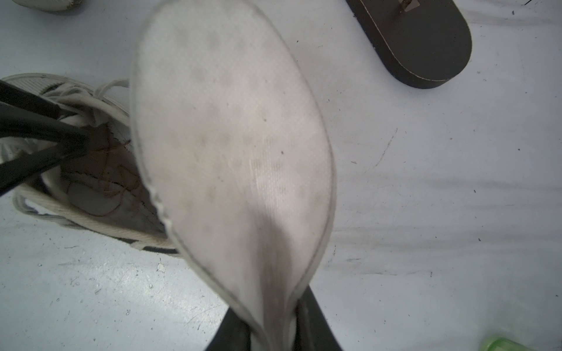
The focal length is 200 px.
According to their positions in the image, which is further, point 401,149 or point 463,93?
point 463,93

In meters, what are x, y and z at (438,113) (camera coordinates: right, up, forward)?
(0.219, 0.076, 0.260)

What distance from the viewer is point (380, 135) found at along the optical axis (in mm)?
246

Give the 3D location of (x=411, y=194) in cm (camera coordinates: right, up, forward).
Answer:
(16.7, -2.2, 23.8)

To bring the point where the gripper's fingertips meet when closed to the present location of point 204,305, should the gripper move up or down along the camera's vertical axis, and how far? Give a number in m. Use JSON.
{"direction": "down", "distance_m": 0.072}

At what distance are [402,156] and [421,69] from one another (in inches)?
4.04

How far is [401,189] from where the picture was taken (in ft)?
0.78

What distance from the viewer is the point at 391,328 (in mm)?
211

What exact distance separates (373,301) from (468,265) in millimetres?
125

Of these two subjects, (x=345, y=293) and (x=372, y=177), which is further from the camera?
(x=372, y=177)

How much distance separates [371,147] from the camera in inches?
9.54

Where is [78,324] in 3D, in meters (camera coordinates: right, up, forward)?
(-0.182, -0.131, 0.184)

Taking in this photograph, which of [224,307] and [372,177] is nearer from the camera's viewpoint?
[224,307]

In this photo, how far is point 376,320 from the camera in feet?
0.69

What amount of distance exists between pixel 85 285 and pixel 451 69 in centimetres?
46.9

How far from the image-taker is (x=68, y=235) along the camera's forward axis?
0.19 meters

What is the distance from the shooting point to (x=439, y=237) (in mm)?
233

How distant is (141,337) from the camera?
18.8 centimetres

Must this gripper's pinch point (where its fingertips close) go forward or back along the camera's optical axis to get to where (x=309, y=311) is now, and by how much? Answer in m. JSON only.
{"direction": "back", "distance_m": 0.025}

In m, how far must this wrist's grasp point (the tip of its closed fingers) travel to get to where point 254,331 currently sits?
0.03

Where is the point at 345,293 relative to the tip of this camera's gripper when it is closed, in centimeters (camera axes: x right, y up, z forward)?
(7.8, -6.9, 11.7)

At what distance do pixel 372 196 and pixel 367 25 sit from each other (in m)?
0.20

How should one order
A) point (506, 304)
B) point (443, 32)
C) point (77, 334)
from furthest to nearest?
point (443, 32), point (506, 304), point (77, 334)

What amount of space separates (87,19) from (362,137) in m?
0.35

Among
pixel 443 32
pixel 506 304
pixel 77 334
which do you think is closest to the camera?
pixel 77 334

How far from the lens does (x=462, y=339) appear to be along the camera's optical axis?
0.22 meters

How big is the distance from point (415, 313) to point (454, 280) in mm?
60
